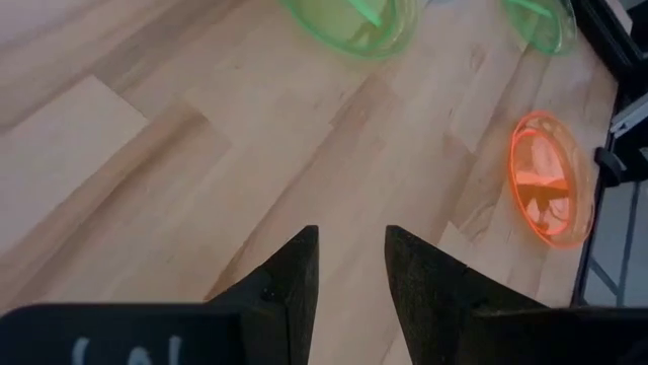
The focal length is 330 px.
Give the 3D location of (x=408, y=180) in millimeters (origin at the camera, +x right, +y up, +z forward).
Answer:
(72, 4, 289)

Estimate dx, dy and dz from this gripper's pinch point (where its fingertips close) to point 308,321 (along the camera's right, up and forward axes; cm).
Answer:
(-1.5, -1.7, -2.4)

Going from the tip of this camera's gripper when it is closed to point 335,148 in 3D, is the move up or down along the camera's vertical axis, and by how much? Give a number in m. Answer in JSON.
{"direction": "up", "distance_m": 0.049}

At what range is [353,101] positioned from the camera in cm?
27.7

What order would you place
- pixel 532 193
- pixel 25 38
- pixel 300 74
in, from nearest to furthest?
pixel 25 38 → pixel 300 74 → pixel 532 193

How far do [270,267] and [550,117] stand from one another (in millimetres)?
450

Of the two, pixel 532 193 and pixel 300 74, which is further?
pixel 532 193

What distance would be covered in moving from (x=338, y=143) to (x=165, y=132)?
12.5 cm

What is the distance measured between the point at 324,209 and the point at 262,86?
0.10 metres

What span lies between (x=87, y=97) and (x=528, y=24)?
0.50 m

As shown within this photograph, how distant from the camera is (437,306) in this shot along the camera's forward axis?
0.225 ft

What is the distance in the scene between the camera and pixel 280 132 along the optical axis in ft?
0.79

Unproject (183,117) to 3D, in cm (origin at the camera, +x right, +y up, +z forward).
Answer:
(-9.2, 4.5, 21.2)

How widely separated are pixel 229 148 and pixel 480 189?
0.25 meters

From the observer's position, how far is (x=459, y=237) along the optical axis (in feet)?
1.00

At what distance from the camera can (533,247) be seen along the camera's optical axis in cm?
35.2

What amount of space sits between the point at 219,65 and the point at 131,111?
0.216 feet

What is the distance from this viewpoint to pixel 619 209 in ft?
7.37

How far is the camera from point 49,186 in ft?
0.57

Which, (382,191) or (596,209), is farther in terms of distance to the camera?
(596,209)

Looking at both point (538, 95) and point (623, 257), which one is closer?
point (538, 95)

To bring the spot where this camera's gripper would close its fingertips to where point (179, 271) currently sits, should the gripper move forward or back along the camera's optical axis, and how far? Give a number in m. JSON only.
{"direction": "forward", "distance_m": 0.086}

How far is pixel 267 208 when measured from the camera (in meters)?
0.23

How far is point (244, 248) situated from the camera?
0.21m

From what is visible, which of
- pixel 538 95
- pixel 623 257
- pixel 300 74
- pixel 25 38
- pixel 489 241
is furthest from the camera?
pixel 623 257

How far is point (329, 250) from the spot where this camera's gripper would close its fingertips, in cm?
13.6

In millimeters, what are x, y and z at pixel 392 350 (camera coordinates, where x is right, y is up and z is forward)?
(51, -127, 252)
